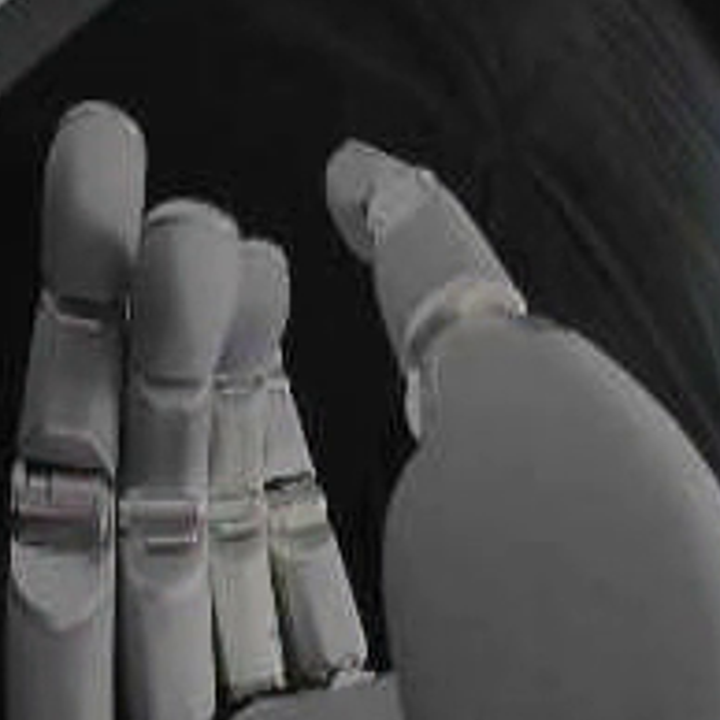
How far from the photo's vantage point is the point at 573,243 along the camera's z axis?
1.025 m

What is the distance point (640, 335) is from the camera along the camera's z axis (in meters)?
1.105

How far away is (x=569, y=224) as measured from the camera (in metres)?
1.031

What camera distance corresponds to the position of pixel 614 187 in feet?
3.885
